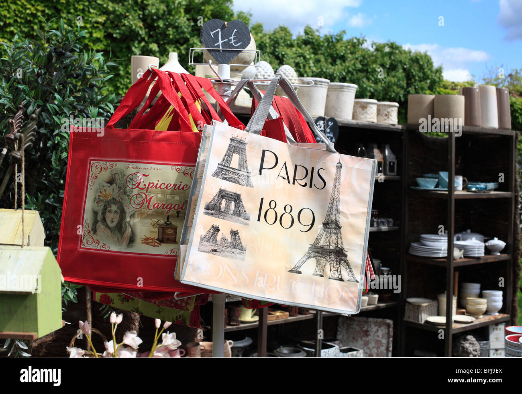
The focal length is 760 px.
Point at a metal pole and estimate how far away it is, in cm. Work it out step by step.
Pixel: (220, 298)
Endpoints: (218, 356), (224, 64)
Size in the image = sqrt((224 - 218)^2 + (356 - 64)^2) = 292 px
Actual size ≈ 78.5 cm
Depth = focal length * actual size / size in the image = 760 * 78.5 / 292 = 204.3 cm
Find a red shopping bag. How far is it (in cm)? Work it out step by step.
Pixel: (130, 193)
Endpoints: (105, 289), (163, 73)
Size in the image = sqrt((163 - 105)^2 + (289 - 73)^2) = 224 px
Actual size ≈ 52.9 cm
Depth = focal length * actual size / size in the image = 760 * 52.9 / 224 = 179.5 cm
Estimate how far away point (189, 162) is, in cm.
179.4
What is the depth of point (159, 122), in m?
2.016
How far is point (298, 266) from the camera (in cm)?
174.5
